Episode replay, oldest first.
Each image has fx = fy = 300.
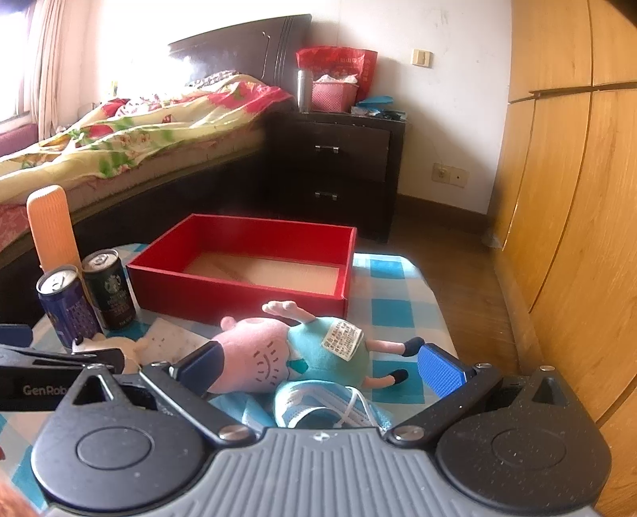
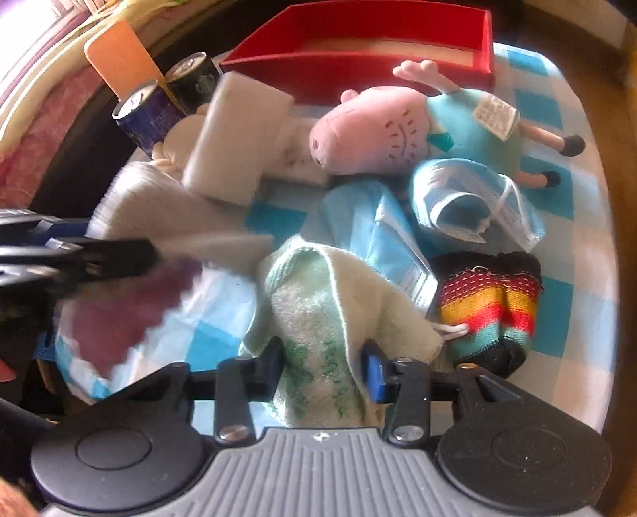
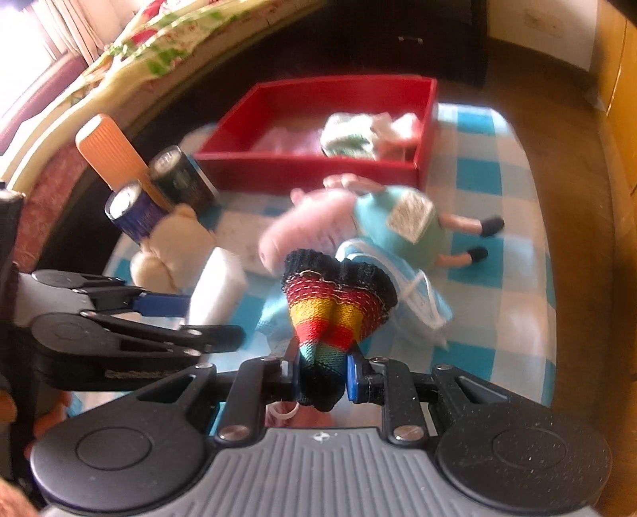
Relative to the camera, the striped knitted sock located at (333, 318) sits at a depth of 12.1 cm.
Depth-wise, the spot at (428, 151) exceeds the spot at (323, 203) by 6.2 cm.
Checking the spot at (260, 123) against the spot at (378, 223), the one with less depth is the spot at (378, 223).
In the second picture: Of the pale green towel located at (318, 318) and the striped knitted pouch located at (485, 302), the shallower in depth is the pale green towel.
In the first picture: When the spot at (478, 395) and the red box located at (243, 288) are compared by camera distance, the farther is the red box located at (243, 288).
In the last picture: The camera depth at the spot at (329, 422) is 21.5 cm.
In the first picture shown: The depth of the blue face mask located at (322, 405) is 20.9 cm.
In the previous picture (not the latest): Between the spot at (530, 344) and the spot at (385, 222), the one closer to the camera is the spot at (530, 344).
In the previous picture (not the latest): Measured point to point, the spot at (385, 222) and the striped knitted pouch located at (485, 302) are 7.8 cm apart.
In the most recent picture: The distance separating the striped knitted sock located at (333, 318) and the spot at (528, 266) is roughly 22.9 cm.
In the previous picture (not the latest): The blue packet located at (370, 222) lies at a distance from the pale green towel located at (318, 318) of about 9.9 cm.
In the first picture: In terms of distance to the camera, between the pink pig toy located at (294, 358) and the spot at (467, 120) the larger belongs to the spot at (467, 120).
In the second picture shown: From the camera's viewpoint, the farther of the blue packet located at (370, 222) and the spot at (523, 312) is the blue packet located at (370, 222).
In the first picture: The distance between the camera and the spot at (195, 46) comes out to 122.4 cm.
